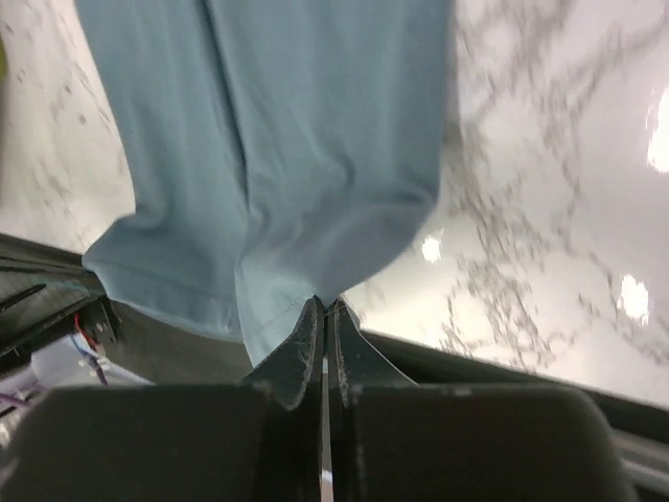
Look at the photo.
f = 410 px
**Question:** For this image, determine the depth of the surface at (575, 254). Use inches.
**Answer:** Around 7 inches.

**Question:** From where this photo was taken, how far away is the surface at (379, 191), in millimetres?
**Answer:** Its depth is about 201 millimetres.

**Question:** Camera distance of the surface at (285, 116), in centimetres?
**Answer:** The depth is 22 centimetres.

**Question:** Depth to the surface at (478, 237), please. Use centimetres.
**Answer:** I'd estimate 19 centimetres.

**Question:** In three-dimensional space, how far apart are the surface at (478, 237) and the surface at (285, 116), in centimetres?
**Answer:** Roughly 12 centimetres.

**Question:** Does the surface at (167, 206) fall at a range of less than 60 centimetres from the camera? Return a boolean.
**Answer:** True

